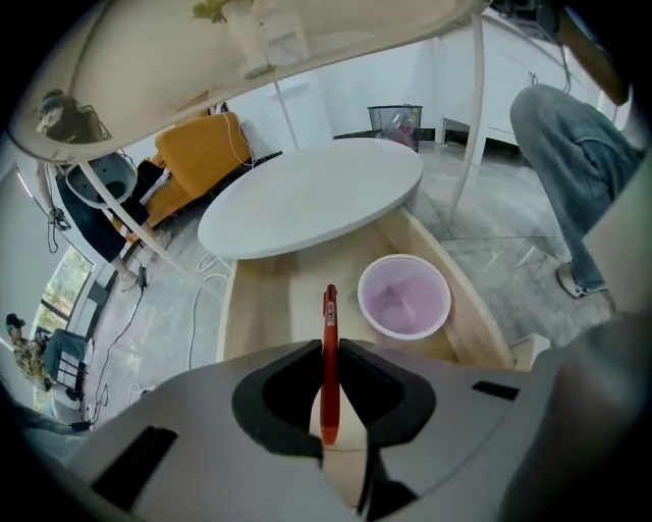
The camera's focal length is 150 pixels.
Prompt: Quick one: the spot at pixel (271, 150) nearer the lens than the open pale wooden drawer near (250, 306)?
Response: no

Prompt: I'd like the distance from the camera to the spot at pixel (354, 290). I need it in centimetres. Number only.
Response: 21.2

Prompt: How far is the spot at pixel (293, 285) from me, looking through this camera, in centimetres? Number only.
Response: 23.2

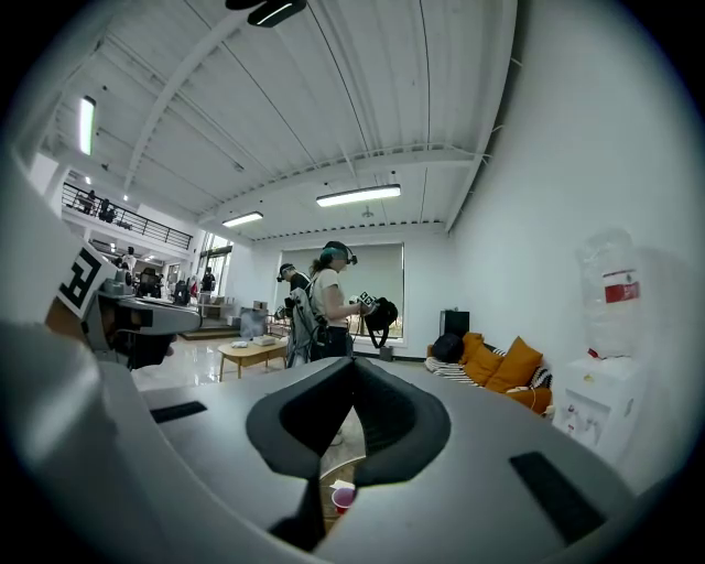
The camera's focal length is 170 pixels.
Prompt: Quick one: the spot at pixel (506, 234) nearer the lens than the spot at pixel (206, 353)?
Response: yes

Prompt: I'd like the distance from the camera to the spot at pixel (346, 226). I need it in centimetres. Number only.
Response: 384.3

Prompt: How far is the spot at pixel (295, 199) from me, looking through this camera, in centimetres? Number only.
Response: 279.0

